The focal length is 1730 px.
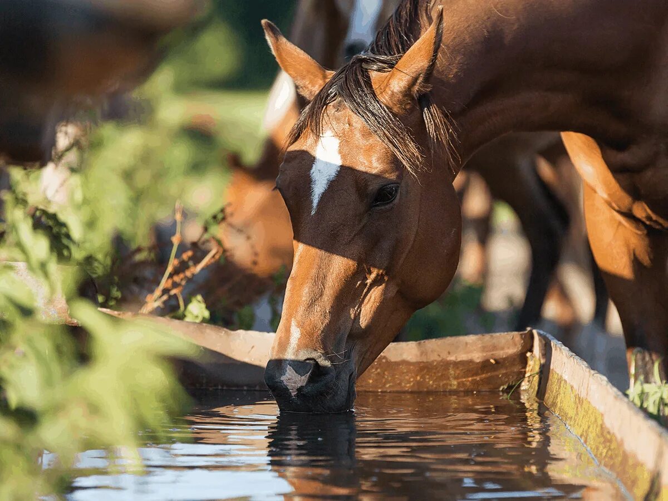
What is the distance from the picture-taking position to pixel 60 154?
265 inches

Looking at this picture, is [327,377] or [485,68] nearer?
[327,377]

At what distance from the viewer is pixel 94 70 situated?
0.94 m

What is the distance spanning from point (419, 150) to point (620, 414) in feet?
7.16

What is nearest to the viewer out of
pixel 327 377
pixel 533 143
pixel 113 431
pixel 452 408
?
pixel 113 431

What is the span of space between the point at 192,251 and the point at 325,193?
13.4 ft

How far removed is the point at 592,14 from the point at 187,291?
13.1 feet

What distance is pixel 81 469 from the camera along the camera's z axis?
3.78m

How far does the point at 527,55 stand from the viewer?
6.31 m

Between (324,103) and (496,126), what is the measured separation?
3.10ft

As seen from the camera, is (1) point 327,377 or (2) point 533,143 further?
(2) point 533,143

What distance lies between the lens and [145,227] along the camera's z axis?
9.91 m

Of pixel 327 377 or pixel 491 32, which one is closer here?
pixel 327 377

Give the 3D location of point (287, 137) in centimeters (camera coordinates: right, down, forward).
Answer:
(-16, -38, 584)

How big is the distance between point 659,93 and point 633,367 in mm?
1532

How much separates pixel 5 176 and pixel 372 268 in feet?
20.5

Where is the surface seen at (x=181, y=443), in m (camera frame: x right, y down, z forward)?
(-0.40, 0.50, 4.52)

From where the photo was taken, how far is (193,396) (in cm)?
657

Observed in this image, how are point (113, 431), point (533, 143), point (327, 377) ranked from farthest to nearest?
point (533, 143) → point (327, 377) → point (113, 431)

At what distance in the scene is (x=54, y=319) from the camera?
3.13 meters

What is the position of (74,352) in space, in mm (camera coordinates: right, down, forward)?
(-306, 120, 2043)

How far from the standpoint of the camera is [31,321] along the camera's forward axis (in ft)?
6.35

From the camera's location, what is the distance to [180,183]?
11.4 m
